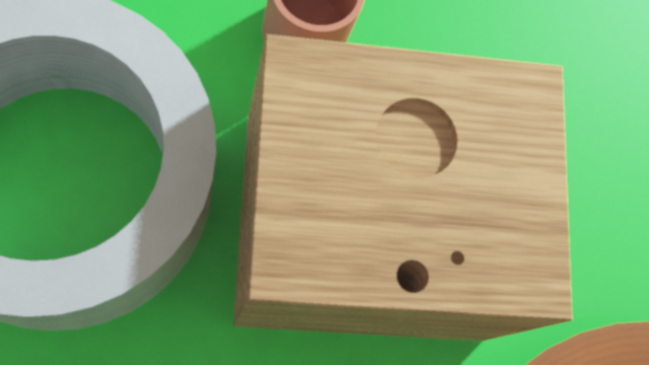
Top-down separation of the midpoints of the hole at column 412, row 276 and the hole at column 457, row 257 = 0.6 inches
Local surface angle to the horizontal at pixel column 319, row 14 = 0 deg
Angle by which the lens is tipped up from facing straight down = 18 deg
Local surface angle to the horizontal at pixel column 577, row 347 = 10 deg
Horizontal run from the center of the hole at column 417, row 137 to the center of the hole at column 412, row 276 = 1.7 inches
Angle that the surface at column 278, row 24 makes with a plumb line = 0 deg
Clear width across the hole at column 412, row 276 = 0.4 inches
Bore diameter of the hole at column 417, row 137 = 1.0 inches
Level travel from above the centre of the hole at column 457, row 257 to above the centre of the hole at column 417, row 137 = 1.5 inches
